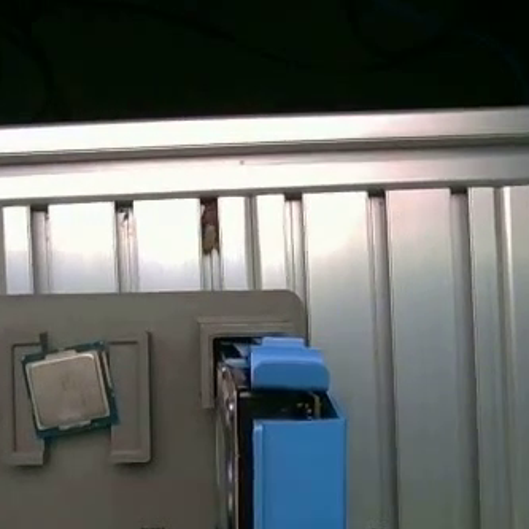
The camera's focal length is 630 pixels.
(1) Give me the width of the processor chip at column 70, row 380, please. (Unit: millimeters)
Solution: approximately 36 mm
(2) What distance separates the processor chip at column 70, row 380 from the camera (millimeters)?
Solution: approximately 275 mm
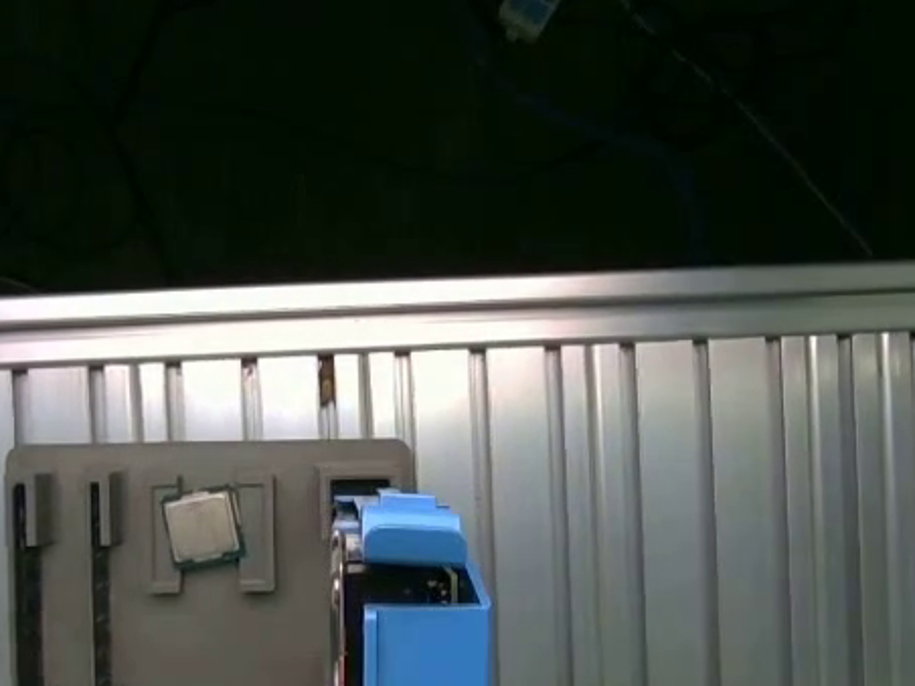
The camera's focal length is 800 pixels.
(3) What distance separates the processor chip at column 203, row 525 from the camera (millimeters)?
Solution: approximately 398 mm
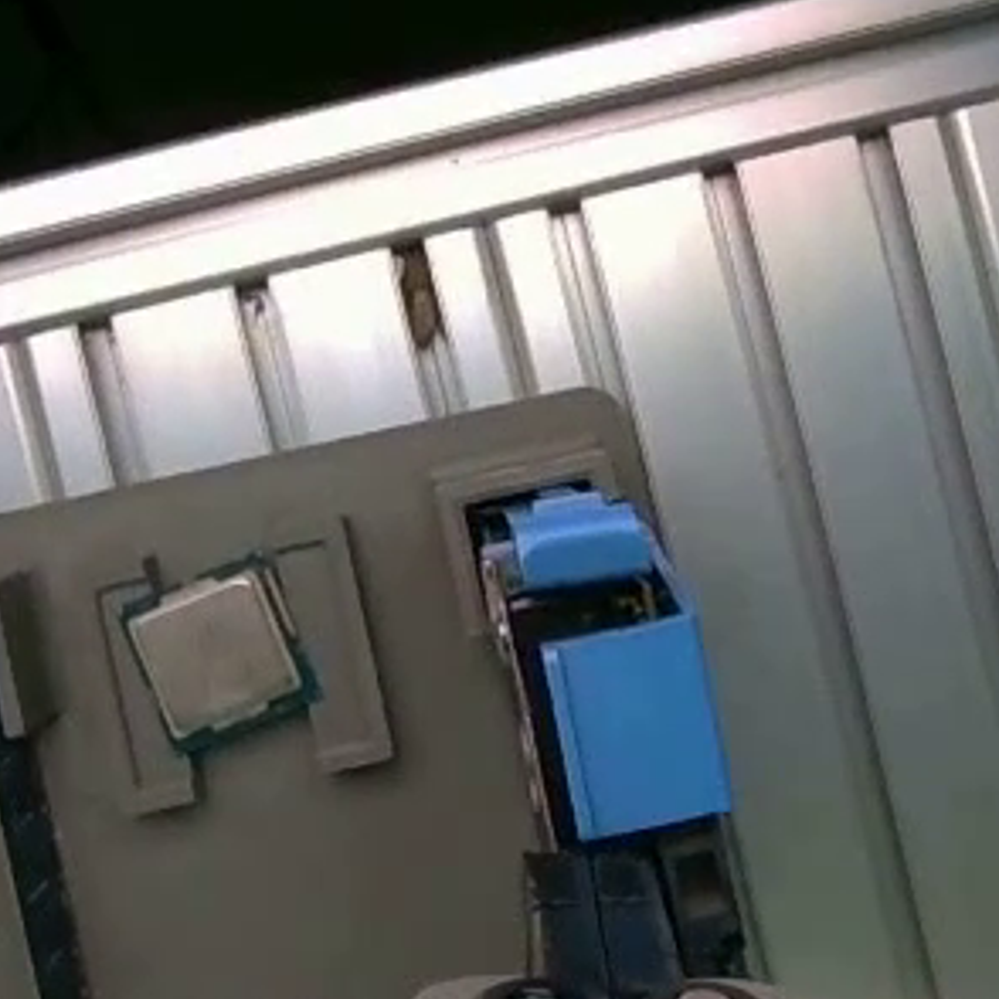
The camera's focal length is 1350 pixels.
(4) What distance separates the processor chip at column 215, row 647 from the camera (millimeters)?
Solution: approximately 311 mm
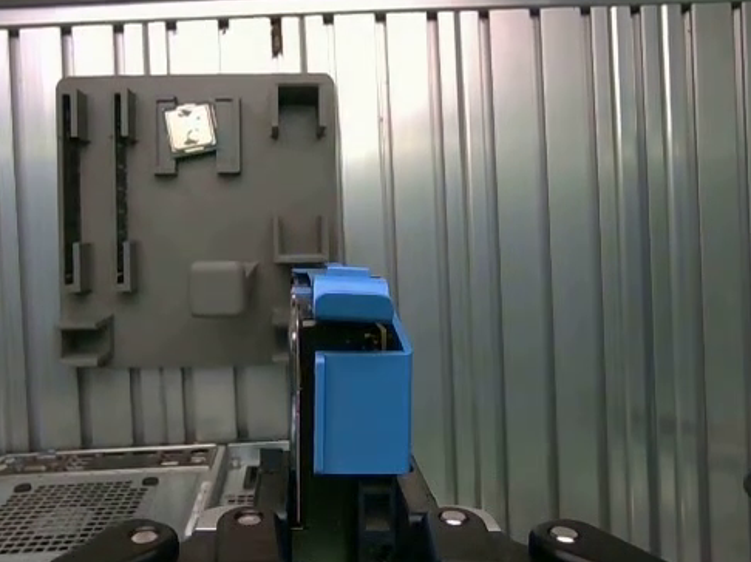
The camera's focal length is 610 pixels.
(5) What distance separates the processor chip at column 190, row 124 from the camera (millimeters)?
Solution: approximately 442 mm
